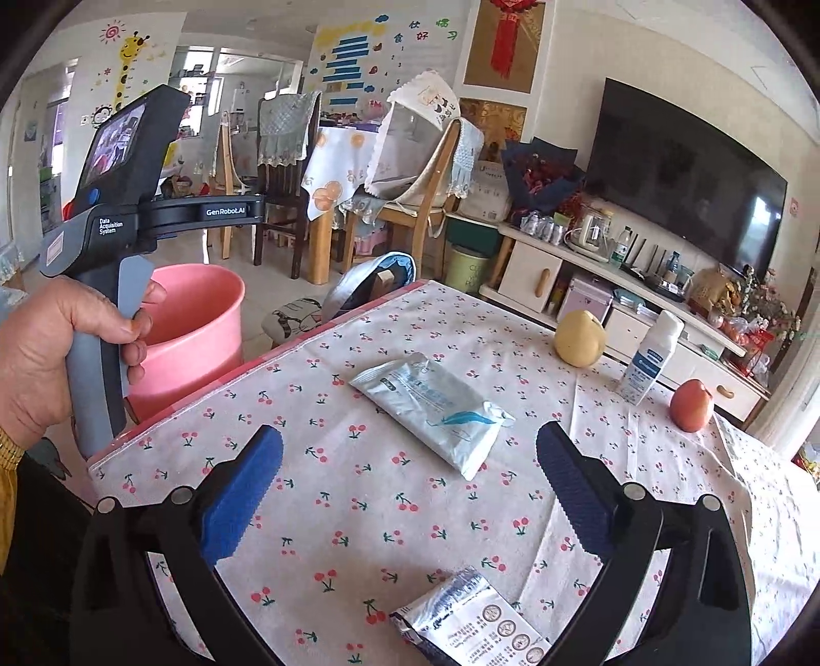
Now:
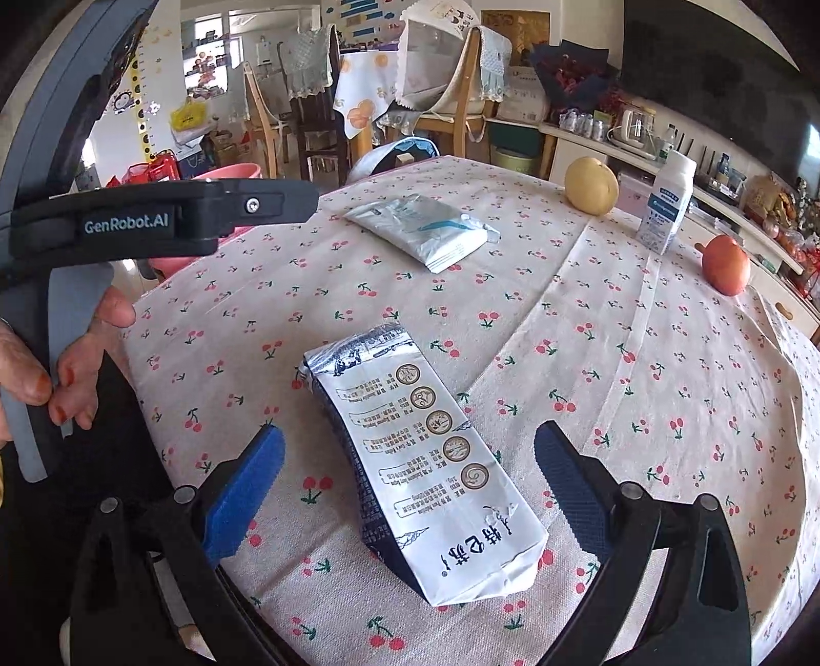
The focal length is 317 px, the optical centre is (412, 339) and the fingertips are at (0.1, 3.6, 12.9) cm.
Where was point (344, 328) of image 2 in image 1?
[398, 554]
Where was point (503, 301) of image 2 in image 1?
[528, 503]
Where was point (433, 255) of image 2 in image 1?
[467, 462]
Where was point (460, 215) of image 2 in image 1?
[482, 404]
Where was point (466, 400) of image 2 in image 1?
[519, 607]
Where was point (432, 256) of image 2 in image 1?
[466, 463]
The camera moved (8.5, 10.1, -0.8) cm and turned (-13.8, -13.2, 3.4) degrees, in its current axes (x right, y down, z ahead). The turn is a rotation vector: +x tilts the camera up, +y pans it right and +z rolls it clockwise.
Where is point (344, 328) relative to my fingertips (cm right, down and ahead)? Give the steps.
In image 1: (398, 554)
Lens distortion: significant, but it mostly cancels in the depth
Corrected for the turn = (398, 554) rotated by (13.8, 13.2, -3.4) degrees = (479, 458)
Parallax in x = 479 - 344 = 135 px
Pixels from centre = 479 - 412 = 67 px
Depth = (focal length * move right - pixels from centre * move ahead) / parallax = (317 * 8.5 - 67 * (-0.8)) / 135 = (2694.5 - (-53.6)) / 135 = 2748.1 / 135 = 20.4 cm
Right of the camera = (x - centre x) * depth / focal length = (344 - 412) * 20.4 / 317 = -4.4 cm
Down from the camera = (y - centre y) * depth / focal length = (328 - 339) * 20.4 / 317 = -0.7 cm
From the fingertips = (right, down, depth) - fingertips = (-4.4, -0.7, 20.4) - (0.1, 3.6, 12.9) = (-4.5, -4.3, 7.5) cm
Between the fingers? no
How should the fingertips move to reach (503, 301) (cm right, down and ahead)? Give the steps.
In image 1: (528, 503)
Lens distortion: too large to triangulate
Depth ≈ 22.5 cm
Right of the camera ≈ 6.7 cm
Down from the camera ≈ -2.8 cm
From the fingertips = (right, down, depth) - fingertips = (6.7, -2.8, 22.5) - (0.1, 3.6, 12.9) = (6.6, -6.4, 9.6) cm
Between the fingers? no
